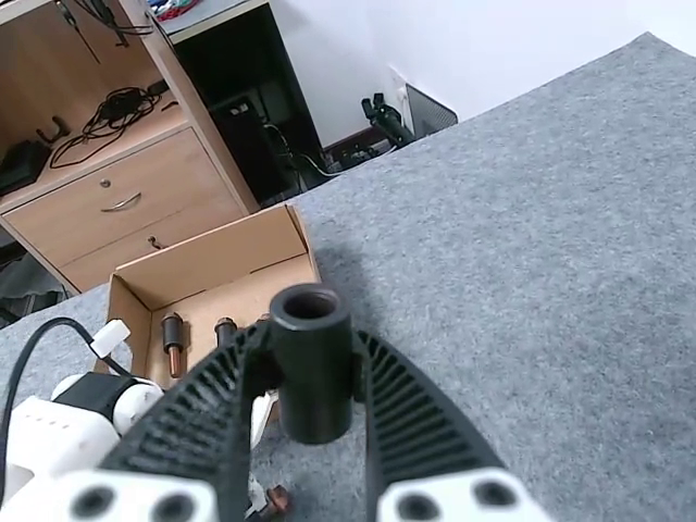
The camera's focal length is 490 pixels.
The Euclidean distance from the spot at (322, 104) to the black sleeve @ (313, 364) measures 164 cm.
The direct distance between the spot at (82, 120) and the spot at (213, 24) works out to 49 cm.
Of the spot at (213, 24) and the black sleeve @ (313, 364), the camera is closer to the black sleeve @ (313, 364).
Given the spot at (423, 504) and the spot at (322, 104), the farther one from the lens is the spot at (322, 104).
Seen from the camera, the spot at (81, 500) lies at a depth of 7 cm.
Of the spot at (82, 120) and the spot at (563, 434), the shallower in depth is the spot at (563, 434).
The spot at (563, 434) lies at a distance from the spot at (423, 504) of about 28 cm.
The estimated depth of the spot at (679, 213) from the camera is 39 cm.
